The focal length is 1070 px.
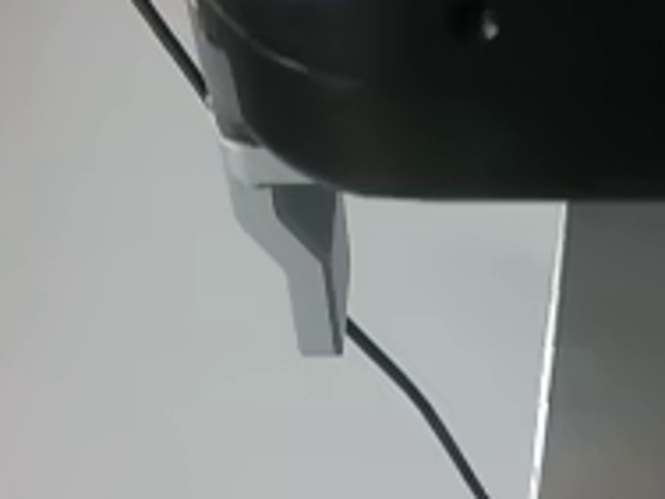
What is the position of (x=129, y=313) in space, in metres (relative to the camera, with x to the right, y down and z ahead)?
(-0.224, 0.071, 1.224)

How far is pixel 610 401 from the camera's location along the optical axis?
0.354 meters

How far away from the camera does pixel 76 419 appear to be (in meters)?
1.177

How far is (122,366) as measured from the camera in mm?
1192

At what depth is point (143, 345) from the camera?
1198 mm

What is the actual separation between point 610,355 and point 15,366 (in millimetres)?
977

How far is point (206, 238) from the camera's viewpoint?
1.242 m

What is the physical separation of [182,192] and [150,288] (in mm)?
125

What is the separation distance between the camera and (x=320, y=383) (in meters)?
1.112

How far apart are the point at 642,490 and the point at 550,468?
0.100 feet

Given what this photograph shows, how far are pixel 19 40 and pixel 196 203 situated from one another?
0.399m

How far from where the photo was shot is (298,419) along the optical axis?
3.611 ft

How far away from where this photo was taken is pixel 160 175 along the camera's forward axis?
1.307 meters

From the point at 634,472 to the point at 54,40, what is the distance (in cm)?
126.6

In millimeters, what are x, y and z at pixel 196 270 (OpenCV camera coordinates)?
(-151, 24, 1226)

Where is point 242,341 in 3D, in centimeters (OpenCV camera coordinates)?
(-9.6, 9.9, 116.4)

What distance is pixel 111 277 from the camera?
1.254 meters
